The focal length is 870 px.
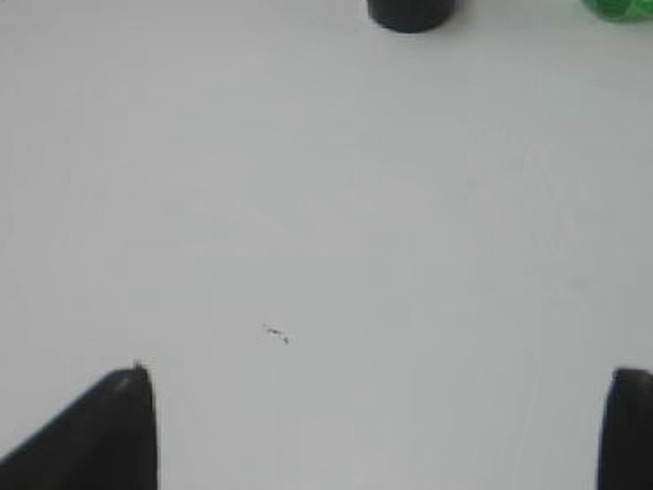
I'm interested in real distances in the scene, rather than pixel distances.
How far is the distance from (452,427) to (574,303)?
3.45 inches

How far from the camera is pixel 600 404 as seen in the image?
1.221 feet

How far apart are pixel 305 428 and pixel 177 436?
54 millimetres

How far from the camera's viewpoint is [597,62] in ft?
1.69

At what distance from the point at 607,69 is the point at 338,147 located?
0.567ft

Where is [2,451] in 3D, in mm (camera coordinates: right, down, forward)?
(-134, 85, 373)

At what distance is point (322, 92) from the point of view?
1.669 feet

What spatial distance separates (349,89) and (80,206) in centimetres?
16.7

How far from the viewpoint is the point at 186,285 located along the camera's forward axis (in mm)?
423

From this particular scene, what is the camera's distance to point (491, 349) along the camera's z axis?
1.287 ft

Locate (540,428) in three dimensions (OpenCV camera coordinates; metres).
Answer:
(0.090, 0.077, 0.367)

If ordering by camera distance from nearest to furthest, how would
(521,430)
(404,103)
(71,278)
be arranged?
(521,430)
(71,278)
(404,103)

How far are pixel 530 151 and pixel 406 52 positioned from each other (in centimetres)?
10.9

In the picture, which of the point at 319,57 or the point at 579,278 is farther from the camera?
the point at 319,57

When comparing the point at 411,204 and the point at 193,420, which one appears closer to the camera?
the point at 193,420

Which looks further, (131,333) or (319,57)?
(319,57)

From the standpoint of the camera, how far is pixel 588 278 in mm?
414

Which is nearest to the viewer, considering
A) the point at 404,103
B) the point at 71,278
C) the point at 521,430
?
the point at 521,430

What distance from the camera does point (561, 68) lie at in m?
0.52

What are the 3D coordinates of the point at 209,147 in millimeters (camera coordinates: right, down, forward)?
(-65, -54, 481)

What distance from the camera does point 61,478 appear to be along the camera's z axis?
0.09 m

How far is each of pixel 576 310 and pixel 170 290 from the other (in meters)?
0.19

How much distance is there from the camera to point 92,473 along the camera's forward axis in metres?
0.10
